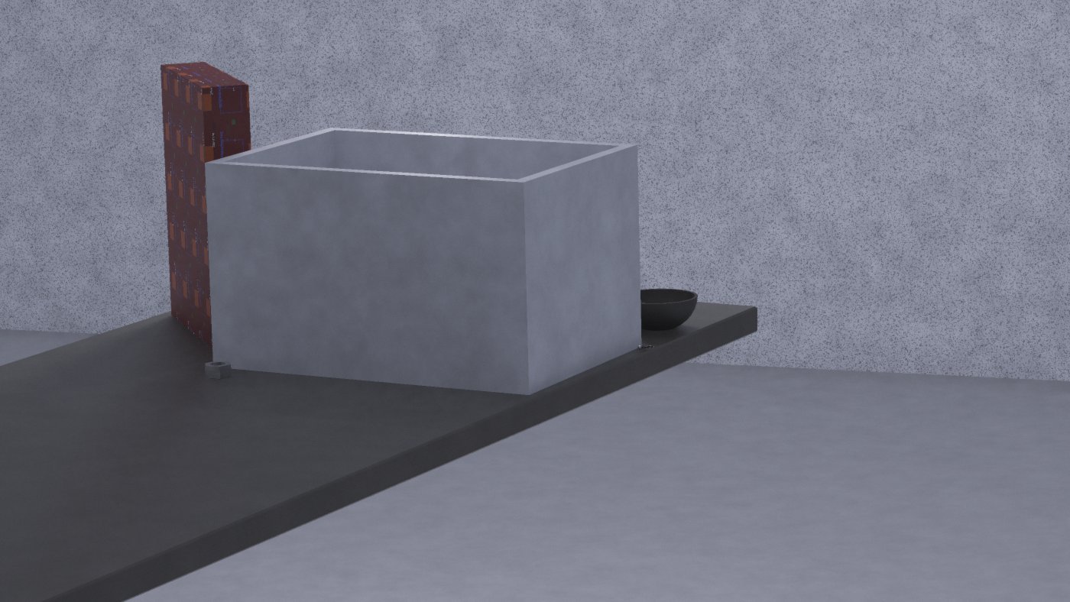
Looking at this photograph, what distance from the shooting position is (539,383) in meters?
4.049

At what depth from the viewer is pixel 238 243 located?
416.1cm

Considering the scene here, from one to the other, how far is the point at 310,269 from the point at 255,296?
77mm

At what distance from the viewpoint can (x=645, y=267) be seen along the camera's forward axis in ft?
24.808

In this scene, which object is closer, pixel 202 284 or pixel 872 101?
pixel 202 284

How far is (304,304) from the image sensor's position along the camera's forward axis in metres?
4.136

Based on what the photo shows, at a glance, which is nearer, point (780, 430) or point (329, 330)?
point (329, 330)

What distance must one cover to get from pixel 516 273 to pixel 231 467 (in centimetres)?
42.0

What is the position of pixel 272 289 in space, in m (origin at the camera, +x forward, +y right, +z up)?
(4.152, -0.276, 0.012)

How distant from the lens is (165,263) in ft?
25.934

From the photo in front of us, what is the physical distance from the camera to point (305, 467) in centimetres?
374.3

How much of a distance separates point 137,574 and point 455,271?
2.414 feet

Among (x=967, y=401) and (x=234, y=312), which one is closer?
(x=234, y=312)

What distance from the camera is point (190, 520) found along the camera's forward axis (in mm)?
3550

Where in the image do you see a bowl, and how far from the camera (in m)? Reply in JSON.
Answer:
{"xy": [666, 308], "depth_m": 4.307}

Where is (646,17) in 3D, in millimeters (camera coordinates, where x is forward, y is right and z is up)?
(7465, 212, 536)

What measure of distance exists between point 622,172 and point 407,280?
276 millimetres

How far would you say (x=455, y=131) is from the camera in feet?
25.065
